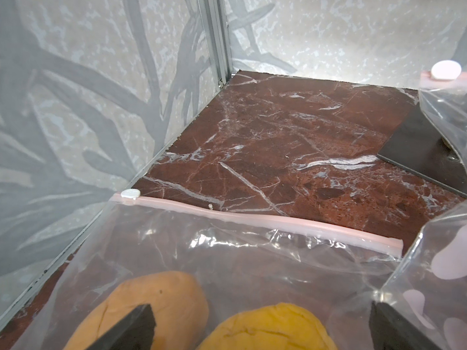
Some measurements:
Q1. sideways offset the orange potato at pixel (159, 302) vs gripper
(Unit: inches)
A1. left 2 inches

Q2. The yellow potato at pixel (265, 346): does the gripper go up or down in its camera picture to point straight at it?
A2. down

